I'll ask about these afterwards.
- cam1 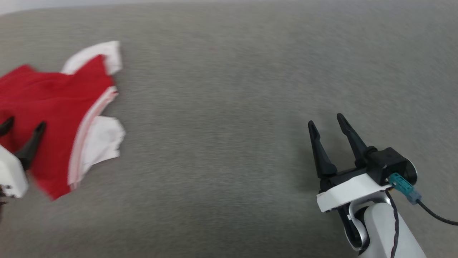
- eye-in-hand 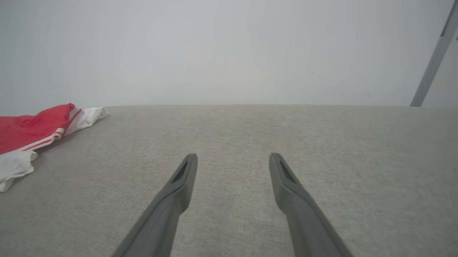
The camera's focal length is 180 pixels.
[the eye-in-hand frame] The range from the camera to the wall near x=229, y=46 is forty-five centimetres.
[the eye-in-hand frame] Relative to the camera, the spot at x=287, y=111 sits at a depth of thirty centimetres.
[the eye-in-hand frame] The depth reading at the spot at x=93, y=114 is thirty-seven centimetres.
